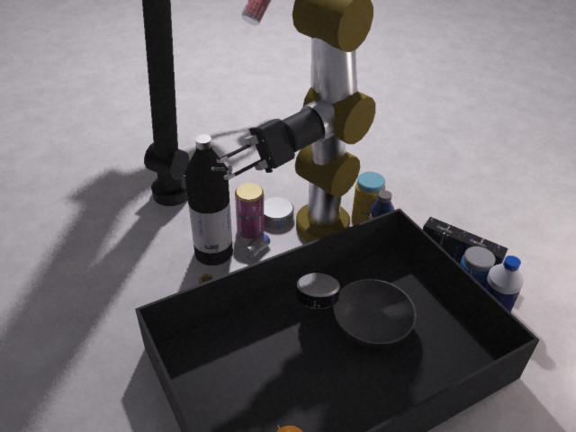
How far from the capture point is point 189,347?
110.7cm

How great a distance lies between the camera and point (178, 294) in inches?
41.56

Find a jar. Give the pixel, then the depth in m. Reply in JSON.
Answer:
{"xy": [365, 195], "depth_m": 1.299}

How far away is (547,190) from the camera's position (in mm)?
1505

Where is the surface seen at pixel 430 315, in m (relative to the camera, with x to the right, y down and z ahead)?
(0.296, 0.207, 1.178)

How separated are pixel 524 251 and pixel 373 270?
0.368 metres

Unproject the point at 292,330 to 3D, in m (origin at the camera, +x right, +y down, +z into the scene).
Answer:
(0.008, 0.231, 1.142)

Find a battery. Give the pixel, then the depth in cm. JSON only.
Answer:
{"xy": [256, 246], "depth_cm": 128.4}

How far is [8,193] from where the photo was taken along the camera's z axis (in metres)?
1.450

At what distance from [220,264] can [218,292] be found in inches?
6.87

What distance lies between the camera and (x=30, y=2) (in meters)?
2.394

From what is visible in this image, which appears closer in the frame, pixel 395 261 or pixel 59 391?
pixel 59 391

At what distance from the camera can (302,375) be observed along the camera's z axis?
1065mm

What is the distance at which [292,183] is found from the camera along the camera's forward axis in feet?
4.942

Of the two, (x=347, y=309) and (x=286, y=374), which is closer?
(x=286, y=374)

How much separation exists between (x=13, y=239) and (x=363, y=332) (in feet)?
2.731

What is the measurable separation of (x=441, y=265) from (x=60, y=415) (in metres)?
0.779

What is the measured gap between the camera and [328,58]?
102.4 cm

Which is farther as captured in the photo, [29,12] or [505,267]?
[29,12]
